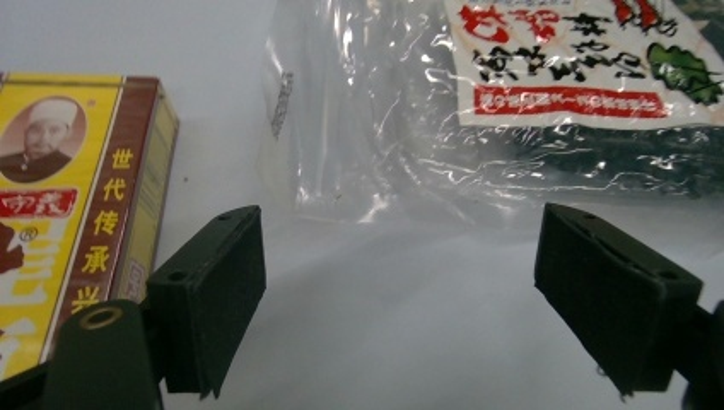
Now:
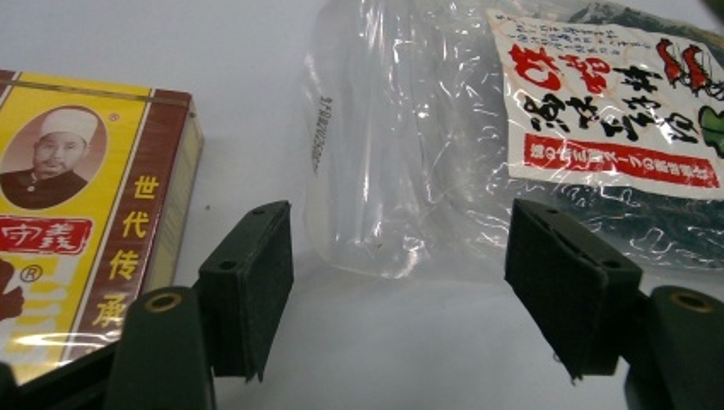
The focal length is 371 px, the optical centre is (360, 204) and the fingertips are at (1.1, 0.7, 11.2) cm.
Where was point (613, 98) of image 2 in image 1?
[562, 44]
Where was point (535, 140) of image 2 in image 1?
[484, 91]
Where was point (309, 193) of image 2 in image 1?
[273, 157]
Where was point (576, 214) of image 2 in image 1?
[526, 154]
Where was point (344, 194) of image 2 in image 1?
[304, 154]
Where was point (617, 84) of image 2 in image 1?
[566, 31]
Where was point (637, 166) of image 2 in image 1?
[584, 105]
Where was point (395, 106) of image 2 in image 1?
[348, 73]
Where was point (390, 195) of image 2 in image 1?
[346, 152]
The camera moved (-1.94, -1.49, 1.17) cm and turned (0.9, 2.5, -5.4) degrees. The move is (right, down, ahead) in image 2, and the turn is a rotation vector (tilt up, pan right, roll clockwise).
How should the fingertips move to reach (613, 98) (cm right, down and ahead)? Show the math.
In image 1: (562, 44)
Lens distortion: small
With the camera's turn undone = (562, 44) rotated by (-0.9, -2.5, 5.4) degrees = (554, 73)
Shift in x = 554 - 613 = -59 px
Pixels from centre = 554 - 360 = 194 px
Depth = (focal length * move right - pixels from centre * move ahead) / shift = (371 * (-1.94) - 194 * 1.17) / (-59) = (-719.74 - 226.98) / (-59) = -946.72 / (-59) = 16.0 cm
Right of the camera ~ 11.0 cm
Down from the camera ~ -4.7 cm
Offset = (right, down, depth) - fingertips = (11.0, -4.7, 16.0) - (1.1, 0.7, 11.2) = (9.9, -5.4, 4.8) cm
If I closed now, would that point be between the fingertips? no
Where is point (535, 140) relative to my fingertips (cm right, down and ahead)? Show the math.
In image 1: (484, 91)
Lens distortion: small
With the camera's turn undone = (484, 91) rotated by (-0.9, -2.5, 5.4) degrees = (475, 110)
Shift in x = 475 - 535 = -60 px
Pixels from centre = 475 - 360 = 115 px
Depth = (focal length * move right - pixels from centre * move ahead) / shift = (371 * (-1.94) - 115 * 1.17) / (-60) = (-719.74 - 134.55) / (-60) = -854.29 / (-60) = 14.2 cm
Right of the camera = (x - centre x) * depth / focal length = (535 - 360) * 14.2 / 371 = 6.7 cm
Down from the camera = (y - centre y) * depth / focal length = (140 - 204) * 14.2 / 371 = -2.4 cm
Offset = (right, down, depth) - fingertips = (6.7, -2.4, 14.2) - (1.1, 0.7, 11.2) = (5.6, -3.1, 3.0) cm
If I closed now, would that point be between the fingertips? no
